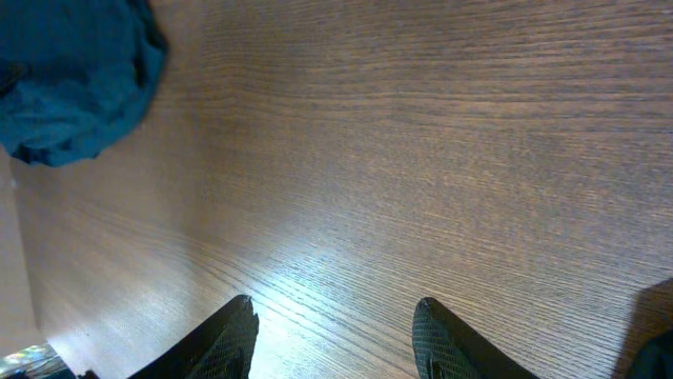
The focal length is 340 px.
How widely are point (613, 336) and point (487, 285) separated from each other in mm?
57

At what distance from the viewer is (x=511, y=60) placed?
0.169 metres

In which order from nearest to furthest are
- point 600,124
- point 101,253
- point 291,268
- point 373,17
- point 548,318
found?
point 600,124 < point 548,318 < point 373,17 < point 291,268 < point 101,253

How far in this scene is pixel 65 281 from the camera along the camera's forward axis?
25.65 inches

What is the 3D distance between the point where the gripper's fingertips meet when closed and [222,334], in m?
0.034

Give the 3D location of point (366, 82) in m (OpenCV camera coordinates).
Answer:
(0.021, -0.067, 0.218)

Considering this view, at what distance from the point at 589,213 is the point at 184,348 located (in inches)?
6.94

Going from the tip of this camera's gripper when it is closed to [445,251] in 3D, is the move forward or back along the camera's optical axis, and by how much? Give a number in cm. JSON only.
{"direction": "forward", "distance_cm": 10.7}

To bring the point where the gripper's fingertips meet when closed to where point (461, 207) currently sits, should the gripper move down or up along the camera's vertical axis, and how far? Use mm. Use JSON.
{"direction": "up", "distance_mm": 24}

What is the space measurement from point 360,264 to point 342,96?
0.382ft

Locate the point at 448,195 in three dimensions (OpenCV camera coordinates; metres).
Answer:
(0.066, 0.004, 0.196)

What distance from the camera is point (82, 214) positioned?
55.1 centimetres

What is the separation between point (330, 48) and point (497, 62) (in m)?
0.108

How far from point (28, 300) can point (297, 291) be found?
3.066ft

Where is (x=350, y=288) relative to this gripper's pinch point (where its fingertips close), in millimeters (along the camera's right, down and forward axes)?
(13, 38, 152)

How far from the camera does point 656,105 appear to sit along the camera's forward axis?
140 mm

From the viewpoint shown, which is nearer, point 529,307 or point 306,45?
point 529,307

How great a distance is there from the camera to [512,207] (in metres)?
0.177

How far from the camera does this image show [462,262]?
19.6 cm

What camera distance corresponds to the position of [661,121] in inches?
5.51

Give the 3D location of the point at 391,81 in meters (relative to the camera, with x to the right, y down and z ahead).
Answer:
(0.035, -0.065, 0.208)

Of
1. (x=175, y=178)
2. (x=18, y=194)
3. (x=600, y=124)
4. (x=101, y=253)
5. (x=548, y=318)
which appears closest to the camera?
(x=600, y=124)

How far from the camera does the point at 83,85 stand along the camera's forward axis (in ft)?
1.257

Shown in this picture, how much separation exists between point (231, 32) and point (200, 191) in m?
0.154

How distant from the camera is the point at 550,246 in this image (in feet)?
0.555

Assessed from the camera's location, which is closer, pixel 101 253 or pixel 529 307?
pixel 529 307
